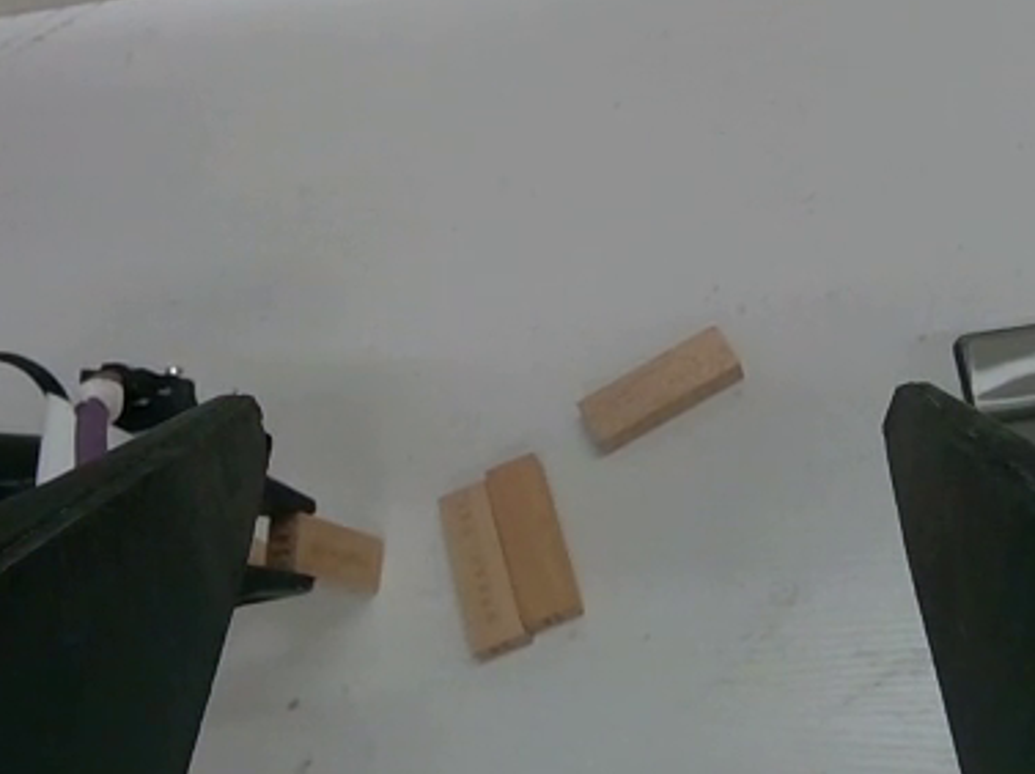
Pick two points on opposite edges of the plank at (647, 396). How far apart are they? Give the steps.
True size: about 7.5 cm
Opposite edges: (587, 431), (731, 350)
Size in pixels = sqrt((731 - 587)^2 + (431 - 350)^2) = 165 px
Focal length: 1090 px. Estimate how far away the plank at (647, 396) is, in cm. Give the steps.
Distance = focal length * true size / size in pixels = 1090 * 7.5 / 165 = 49.5 cm
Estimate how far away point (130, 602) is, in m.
0.107
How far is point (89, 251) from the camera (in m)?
0.662
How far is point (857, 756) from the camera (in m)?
0.407
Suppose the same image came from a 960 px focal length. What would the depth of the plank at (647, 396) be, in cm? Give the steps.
Distance = focal length * true size / size in pixels = 960 * 7.5 / 165 = 43.6 cm
